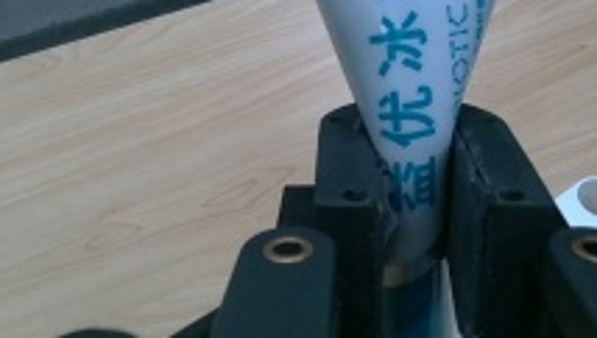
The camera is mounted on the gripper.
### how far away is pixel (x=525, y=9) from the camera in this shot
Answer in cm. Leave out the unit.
47.3

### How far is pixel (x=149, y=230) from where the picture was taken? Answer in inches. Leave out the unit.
14.5

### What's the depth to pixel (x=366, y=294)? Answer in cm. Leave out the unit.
8.1

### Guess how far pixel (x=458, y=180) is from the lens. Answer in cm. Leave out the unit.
9.1

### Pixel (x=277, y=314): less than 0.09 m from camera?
Yes

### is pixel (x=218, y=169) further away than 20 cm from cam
Yes

